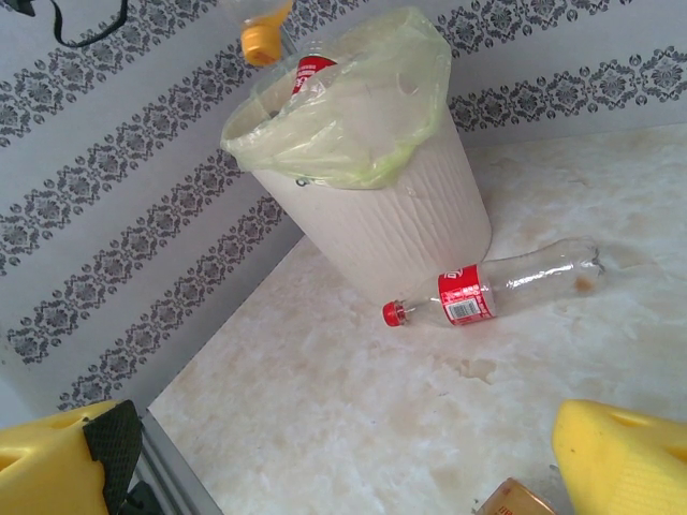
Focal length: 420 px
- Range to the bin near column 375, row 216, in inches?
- Roughly 18.3 inches.
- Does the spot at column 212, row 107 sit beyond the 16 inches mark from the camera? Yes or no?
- yes
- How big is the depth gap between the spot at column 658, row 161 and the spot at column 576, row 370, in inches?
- Approximately 5.2 inches.
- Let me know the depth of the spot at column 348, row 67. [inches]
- It's about 14.7 inches away.
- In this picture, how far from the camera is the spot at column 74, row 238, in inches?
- 27.4 inches from the camera.
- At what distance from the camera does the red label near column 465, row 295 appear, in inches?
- 17.9 inches or so.
